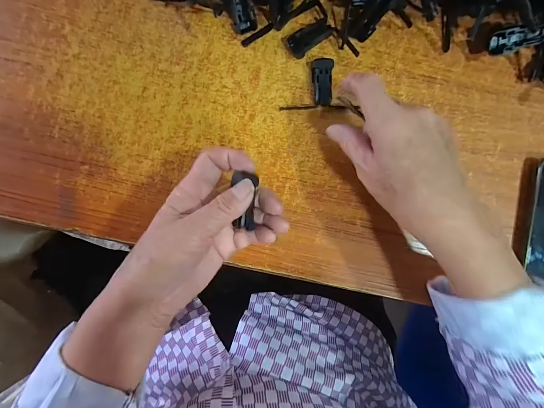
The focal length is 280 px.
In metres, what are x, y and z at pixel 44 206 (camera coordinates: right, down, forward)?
(-0.227, 0.002, 0.282)

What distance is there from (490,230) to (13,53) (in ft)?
1.46

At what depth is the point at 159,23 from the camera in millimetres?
287

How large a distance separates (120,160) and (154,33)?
134mm

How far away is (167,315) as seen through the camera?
0.693ft

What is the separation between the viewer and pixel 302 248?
28.7 cm

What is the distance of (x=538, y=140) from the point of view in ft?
0.95

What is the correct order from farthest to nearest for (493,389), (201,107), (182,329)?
(182,329) > (201,107) > (493,389)

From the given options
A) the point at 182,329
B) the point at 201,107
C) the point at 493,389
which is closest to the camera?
the point at 493,389

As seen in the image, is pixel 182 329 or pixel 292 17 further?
pixel 182 329

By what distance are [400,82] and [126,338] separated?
0.33 meters

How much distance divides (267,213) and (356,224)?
0.335ft

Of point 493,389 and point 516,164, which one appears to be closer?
point 493,389

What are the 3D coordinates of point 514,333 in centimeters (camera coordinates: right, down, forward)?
(15.6, 8.3, 18.2)

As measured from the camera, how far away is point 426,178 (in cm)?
19.5

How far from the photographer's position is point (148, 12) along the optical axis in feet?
0.94

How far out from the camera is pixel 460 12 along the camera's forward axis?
11.31 inches

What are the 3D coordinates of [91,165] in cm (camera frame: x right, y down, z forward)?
(-18.1, -3.8, 28.3)

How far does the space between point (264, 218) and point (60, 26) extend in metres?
0.28

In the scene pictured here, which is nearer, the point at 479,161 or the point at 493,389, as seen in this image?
the point at 493,389

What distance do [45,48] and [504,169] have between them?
18.96 inches

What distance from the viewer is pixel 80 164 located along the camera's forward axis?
0.28 m

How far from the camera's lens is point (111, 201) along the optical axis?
284 mm
